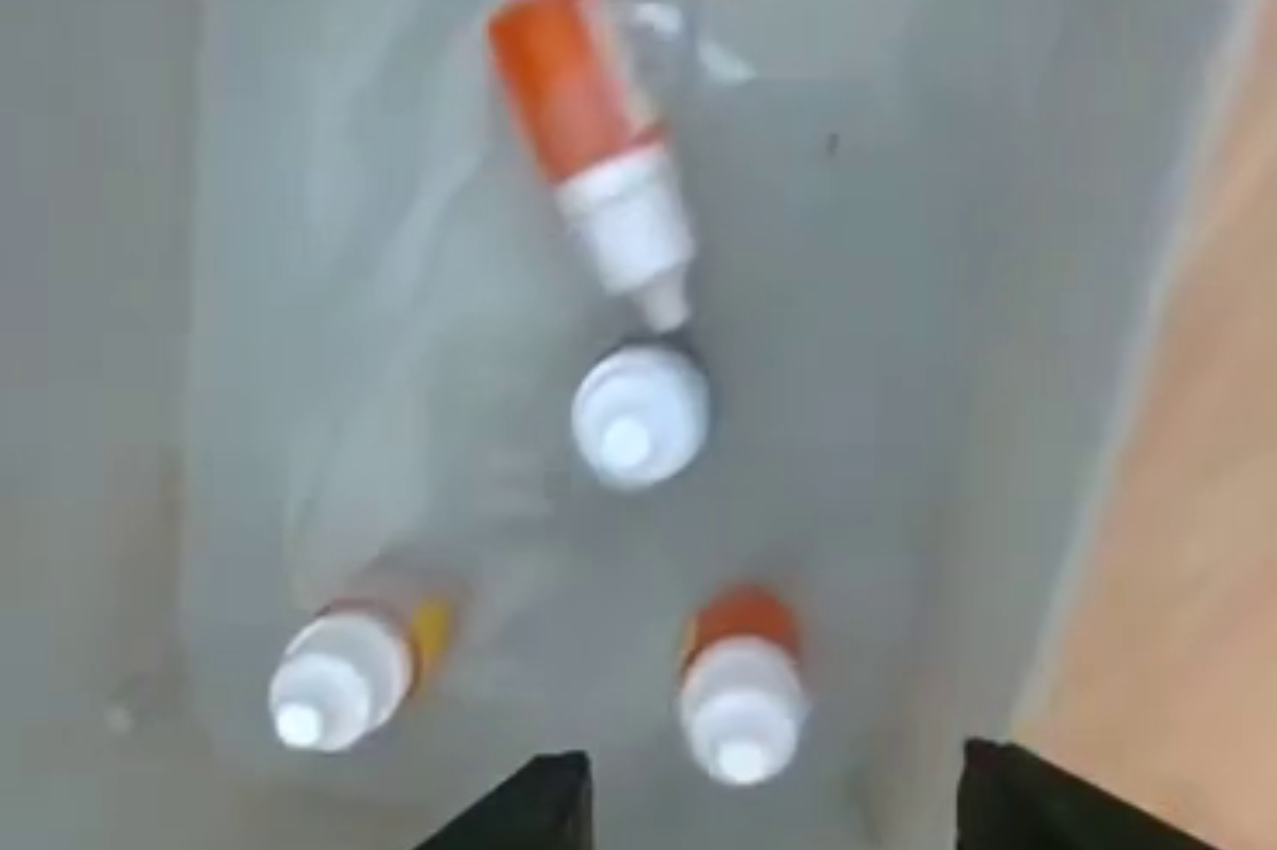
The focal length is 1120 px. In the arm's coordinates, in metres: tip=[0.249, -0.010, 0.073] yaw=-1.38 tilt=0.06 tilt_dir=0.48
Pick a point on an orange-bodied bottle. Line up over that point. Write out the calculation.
Orange-bodied bottle: pixel (741, 693)
Going straight down, the gripper lands at: (734, 559)
Gap right in the image ≈ 0.000 m
Gap up in the image ≈ -0.009 m
Image right, in the arm's axes = (cos(yaw), sin(yaw)) = (cos(-1.38), sin(-1.38)) = (0.190, -0.982)
Image up, in the arm's axes = (-sin(yaw), cos(yaw)) = (0.982, 0.190)
Move = gap right × image right + gap up × image up = 0.000 × (0.190, -0.982) + (-0.009) × (0.982, 0.190) = (-0.009, -0.002) m
Target = tip + move = (0.249, -0.010) + (-0.009, -0.002) = (0.240, -0.012) m
Length of the move = √((-0.009)² + (-0.002)²) = 0.009 m
Lined up before moving (within 0.02 m)? 0.009 < 0.02, so yes
